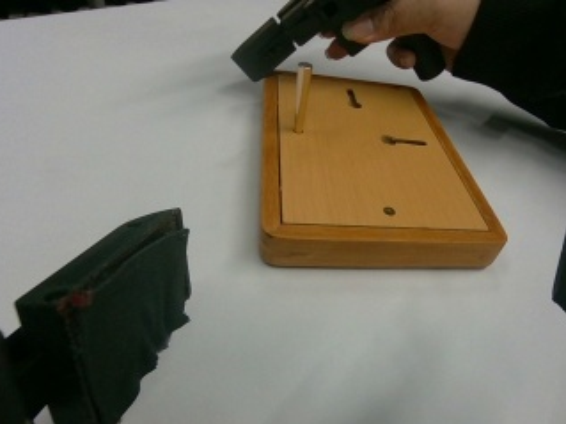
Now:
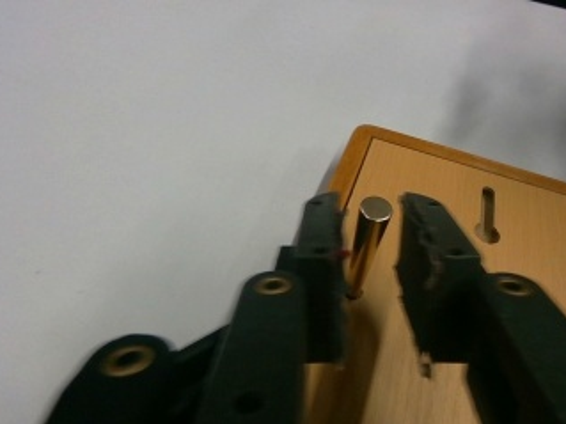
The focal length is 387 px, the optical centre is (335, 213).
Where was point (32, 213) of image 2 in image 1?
[232, 103]
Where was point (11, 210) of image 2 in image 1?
[222, 99]
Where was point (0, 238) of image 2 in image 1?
[216, 108]
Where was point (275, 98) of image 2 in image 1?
hidden
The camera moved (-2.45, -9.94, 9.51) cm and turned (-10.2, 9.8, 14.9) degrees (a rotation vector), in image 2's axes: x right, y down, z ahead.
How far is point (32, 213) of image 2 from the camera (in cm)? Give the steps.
Match in image 1: (232, 103)
Lens distortion: small
With the camera's turn undone = (232, 103) rotated by (10.2, -9.8, -14.9) degrees = (109, 58)
Shift in y = 58 − 213 = -155 px
Pixels from centre = 58 − 213 = -155 px
Depth = (focal length × move down − pixels from centre × move ahead) / shift = (387 × (-9.94) − (-155) × 9.51) / (-155) = (-3846.78 − (-1474.05)) / (-155) = -2372.73 / (-155) = 15.3 cm
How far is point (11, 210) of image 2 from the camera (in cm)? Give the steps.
Match in image 1: (222, 99)
Lens distortion: small
With the camera's turn undone = (222, 99) rotated by (10.2, -9.8, -14.9) degrees = (95, 56)
Shift in y = 56 − 210 = -154 px
Pixels from centre = 56 − 213 = -157 px
Depth = (focal length × move down − pixels from centre × move ahead) / shift = (387 × (-9.94) − (-157) × 9.51) / (-154) = (-3846.78 − (-1493.07)) / (-154) = -2353.71 / (-154) = 15.3 cm
